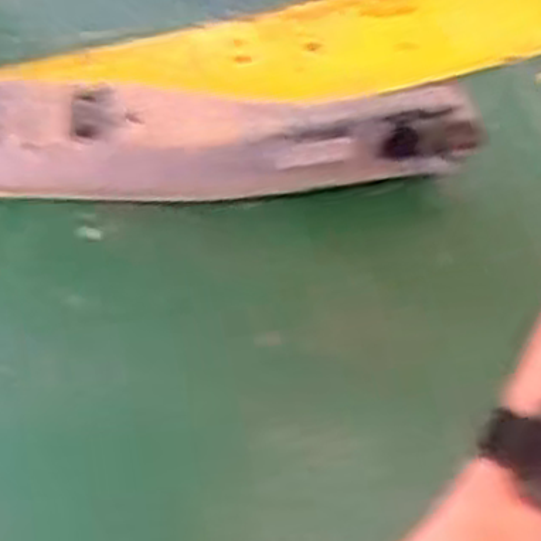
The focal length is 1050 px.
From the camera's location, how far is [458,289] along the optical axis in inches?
24.47

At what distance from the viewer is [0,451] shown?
524mm

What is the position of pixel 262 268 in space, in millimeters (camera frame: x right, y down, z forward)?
(-5, -2, 616)

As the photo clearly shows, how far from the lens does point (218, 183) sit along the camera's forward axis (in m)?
0.641

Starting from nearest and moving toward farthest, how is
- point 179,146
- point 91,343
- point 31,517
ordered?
point 31,517 < point 91,343 < point 179,146

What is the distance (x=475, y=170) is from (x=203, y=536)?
0.318 meters

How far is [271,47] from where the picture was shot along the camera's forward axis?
76.2 cm

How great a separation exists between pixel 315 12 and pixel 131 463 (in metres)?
0.414

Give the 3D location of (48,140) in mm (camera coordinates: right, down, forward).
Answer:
(-131, -76, 606)

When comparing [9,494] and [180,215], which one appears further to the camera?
[180,215]

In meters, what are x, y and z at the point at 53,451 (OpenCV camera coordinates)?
(-0.110, 0.091, 0.529)

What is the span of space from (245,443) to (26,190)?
206 millimetres

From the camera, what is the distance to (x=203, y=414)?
553 millimetres

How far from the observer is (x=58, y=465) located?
0.525 m

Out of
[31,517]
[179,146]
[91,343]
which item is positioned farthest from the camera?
[179,146]

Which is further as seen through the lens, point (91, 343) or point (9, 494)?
point (91, 343)

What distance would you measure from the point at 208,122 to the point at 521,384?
1.009ft

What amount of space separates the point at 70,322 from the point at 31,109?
13.7cm

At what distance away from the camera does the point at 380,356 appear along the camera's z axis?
58.4cm

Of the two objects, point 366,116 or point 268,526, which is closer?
point 268,526

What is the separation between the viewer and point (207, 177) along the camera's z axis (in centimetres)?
63.7

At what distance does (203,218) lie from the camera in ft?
2.092

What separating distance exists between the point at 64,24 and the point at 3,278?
0.245 metres
